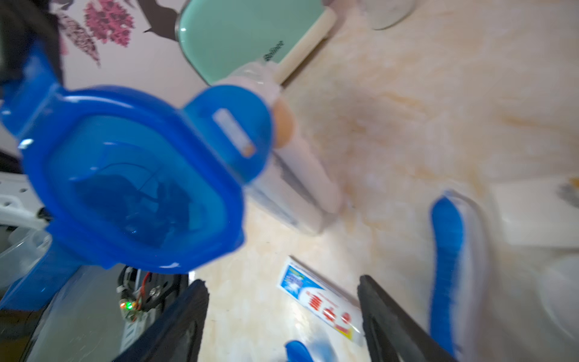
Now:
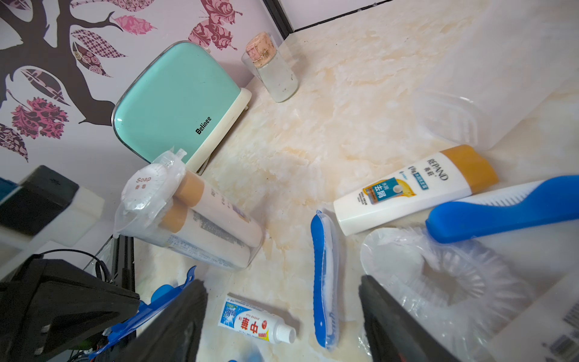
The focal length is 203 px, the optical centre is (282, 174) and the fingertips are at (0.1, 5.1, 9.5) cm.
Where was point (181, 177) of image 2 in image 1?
[274, 102]
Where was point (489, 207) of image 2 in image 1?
out of view
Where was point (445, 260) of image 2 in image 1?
out of view
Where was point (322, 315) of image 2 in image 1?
[449, 347]
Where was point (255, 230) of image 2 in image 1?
[335, 193]
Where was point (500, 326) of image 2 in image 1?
out of view
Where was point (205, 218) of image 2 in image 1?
[287, 167]
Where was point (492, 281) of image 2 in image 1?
out of view
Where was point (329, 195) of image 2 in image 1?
[464, 172]
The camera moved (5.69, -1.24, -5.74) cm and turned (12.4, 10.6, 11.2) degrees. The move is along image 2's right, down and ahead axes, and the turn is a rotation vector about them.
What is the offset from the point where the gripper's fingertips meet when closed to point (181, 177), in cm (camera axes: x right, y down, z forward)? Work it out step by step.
Match in image 1: (274, 102)
Lens distortion: small
Corrected for the turn = (274, 102) rotated by (-12.4, -10.6, -11.2) degrees = (228, 154)
Shift in x = 228 - 181 = 47 px
Pixels from centre = 228 - 282 = -54 px
Depth = (focal length * move right - pixels from centre * move ahead) / shift = (203 * 5.69 - (-54) * (-5.74)) / 47 = (1155.07 - 309.96) / 47 = 845.11 / 47 = 18.0 cm
Right of the camera = (x - centre x) * depth / focal length = (181 - 282) * 18.0 / 203 = -9.0 cm
Down from the camera = (y - centre y) * depth / focal length = (177 - 174) * 18.0 / 203 = 0.3 cm
Offset = (right, down, depth) - fingertips = (-9.0, 0.3, 18.0) - (0.1, 5.1, 9.5) = (-9.1, -4.8, 8.5) cm
Between the fingers? no
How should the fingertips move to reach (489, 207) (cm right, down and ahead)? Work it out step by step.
Match in image 1: out of view, so can't triangulate
Estimated depth: about 14.5 cm
Right of the camera = (x - centre x) * depth / focal length = (489 - 282) * 14.5 / 203 = 14.8 cm
Down from the camera = (y - centre y) * depth / focal length = (207 - 174) * 14.5 / 203 = 2.4 cm
Offset = (right, down, depth) - fingertips = (14.8, 2.4, 14.5) - (0.1, 5.1, 9.5) = (14.7, -2.7, 5.0) cm
Between the fingers? no
